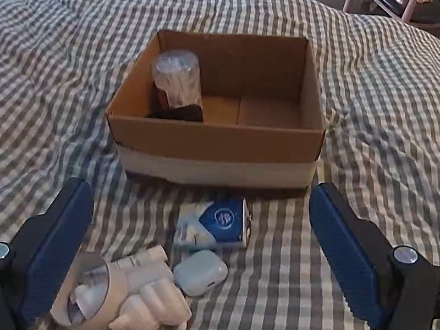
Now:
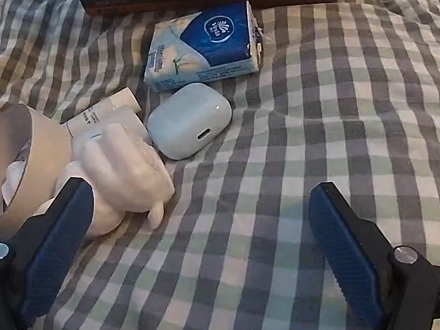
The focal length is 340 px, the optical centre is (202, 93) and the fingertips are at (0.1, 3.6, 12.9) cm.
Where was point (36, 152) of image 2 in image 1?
[112, 288]
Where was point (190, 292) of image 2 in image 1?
out of view
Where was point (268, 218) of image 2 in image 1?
out of view
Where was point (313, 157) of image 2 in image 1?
[270, 304]
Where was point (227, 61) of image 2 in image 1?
[228, 241]
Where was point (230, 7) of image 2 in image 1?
[232, 202]
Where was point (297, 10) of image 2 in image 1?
[276, 205]
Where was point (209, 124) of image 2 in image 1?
[214, 278]
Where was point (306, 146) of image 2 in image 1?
[267, 298]
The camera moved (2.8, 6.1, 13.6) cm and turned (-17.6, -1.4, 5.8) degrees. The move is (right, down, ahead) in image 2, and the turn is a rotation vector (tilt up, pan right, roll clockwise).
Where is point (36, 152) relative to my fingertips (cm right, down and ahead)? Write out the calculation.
Same point in image 1: (112, 288)
Lens distortion: large, but it has little effect on this depth
Without the rotation = (112, 288) rotated by (17.6, 1.4, -5.8) degrees = (143, 173)
Shift in x = 143 - 36 = 107 px
Pixels from centre = 143 - 202 = -59 px
Depth = (focal length * move right - pixels from centre * move ahead) / shift = (340 * 2.8 - (-59) * 13.6) / 107 = (952 - (-802.4)) / 107 = 1754.4 / 107 = 16.4 cm
Right of the camera ≈ -8.8 cm
Down from the camera ≈ 3.1 cm
From the fingertips = (right, down, depth) - fingertips = (-8.8, 3.1, 16.4) - (0.1, 3.6, 12.9) = (-8.9, -0.5, 3.5) cm
Between the fingers? no
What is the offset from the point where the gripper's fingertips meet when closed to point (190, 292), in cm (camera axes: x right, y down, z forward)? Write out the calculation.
Same point in image 1: out of view, so can't triangulate
Depth ≈ 11.2 cm
Right of the camera ≈ -0.5 cm
Down from the camera ≈ 7.5 cm
From the fingertips = (right, down, depth) - fingertips = (-0.5, 7.5, 11.2) - (0.1, 3.6, 12.9) = (-0.6, 3.9, -1.7) cm
Between the fingers? no
